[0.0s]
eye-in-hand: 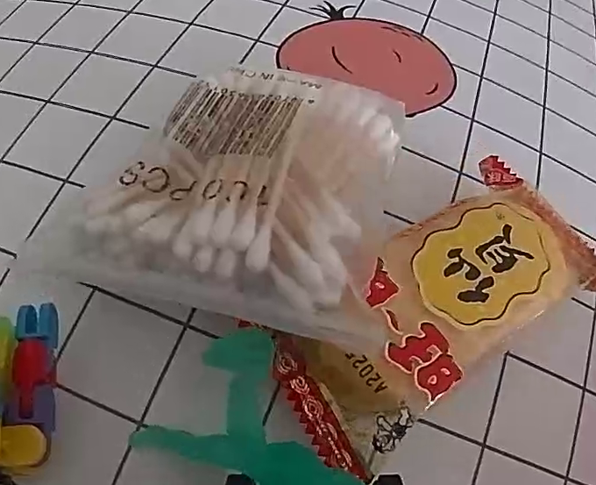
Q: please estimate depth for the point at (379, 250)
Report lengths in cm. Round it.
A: 13 centimeters
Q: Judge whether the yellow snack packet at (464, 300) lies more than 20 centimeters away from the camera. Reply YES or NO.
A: NO
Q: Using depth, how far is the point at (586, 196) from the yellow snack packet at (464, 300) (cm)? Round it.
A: 10 centimeters
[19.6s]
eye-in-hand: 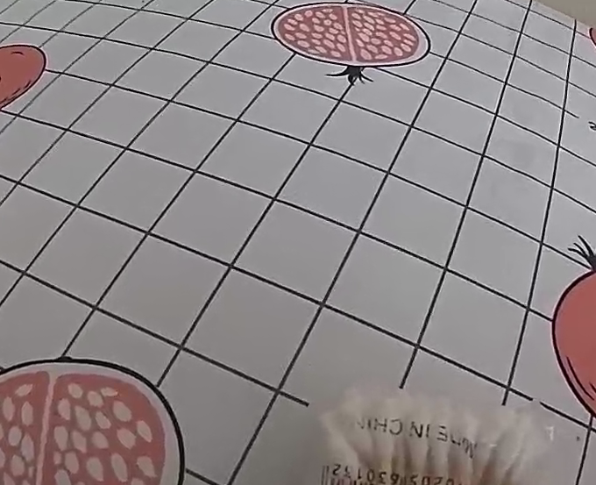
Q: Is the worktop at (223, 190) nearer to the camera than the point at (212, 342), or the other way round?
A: The point at (212, 342)
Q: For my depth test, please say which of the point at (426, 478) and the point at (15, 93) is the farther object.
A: The point at (15, 93)
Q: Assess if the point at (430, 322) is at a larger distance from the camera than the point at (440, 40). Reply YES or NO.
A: NO
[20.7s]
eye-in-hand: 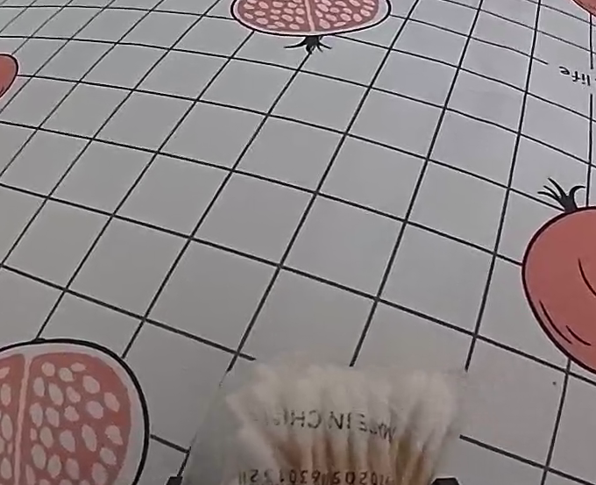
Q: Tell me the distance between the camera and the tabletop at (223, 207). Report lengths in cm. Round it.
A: 17 centimeters
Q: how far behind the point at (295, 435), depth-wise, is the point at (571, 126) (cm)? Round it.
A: 10 centimeters
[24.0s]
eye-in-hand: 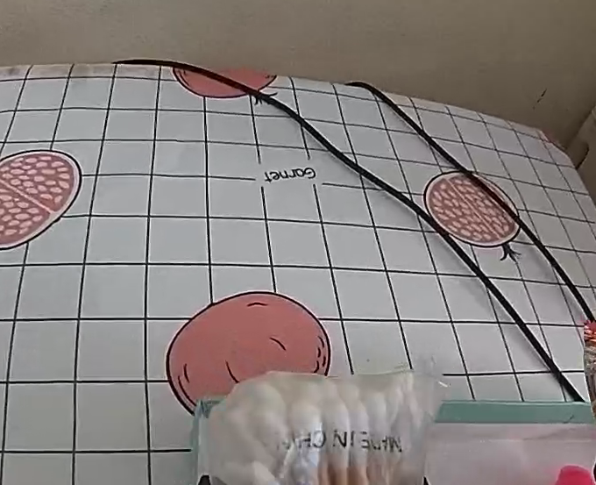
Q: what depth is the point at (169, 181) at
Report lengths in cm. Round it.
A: 27 centimeters
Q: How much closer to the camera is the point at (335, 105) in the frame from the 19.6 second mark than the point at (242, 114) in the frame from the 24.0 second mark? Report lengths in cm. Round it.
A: 12 centimeters
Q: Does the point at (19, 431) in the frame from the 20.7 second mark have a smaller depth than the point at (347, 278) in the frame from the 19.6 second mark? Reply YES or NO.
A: YES
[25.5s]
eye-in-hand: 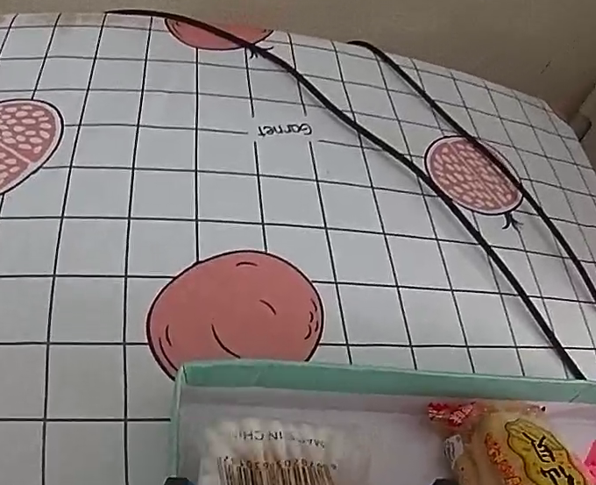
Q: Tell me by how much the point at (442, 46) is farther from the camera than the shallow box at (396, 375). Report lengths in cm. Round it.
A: 26 centimeters
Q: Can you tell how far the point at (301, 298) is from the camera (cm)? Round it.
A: 22 centimeters
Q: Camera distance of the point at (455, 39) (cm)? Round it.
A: 43 centimeters
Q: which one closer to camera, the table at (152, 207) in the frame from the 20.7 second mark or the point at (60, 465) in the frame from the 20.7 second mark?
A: The point at (60, 465) in the frame from the 20.7 second mark
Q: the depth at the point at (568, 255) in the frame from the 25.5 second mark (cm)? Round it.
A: 29 centimeters
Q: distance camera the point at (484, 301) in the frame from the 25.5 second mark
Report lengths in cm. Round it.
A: 25 centimeters
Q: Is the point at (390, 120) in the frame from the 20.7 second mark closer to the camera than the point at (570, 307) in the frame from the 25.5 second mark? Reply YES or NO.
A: YES
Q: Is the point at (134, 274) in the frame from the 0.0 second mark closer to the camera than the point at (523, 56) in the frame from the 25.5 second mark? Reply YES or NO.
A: YES
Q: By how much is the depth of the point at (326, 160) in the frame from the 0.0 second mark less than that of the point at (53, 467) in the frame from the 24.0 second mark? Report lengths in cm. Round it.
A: 4 centimeters
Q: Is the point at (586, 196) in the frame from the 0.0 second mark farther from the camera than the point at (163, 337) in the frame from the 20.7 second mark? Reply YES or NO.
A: YES
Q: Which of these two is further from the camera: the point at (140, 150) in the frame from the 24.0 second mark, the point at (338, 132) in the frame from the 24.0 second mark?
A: The point at (338, 132) in the frame from the 24.0 second mark
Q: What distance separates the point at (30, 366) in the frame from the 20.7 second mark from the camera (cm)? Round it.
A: 14 centimeters
